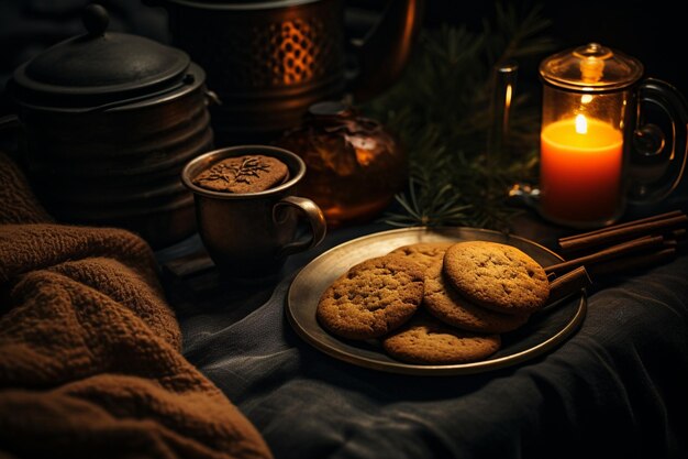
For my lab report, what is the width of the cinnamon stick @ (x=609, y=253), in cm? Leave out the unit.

0.8

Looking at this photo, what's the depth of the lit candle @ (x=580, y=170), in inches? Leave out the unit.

37.7

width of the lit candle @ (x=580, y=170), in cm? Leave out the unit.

6.1

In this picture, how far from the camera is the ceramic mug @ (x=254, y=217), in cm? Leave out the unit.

88.2

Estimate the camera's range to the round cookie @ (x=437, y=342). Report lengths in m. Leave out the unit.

0.800

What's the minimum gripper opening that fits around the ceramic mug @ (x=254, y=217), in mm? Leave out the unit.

97

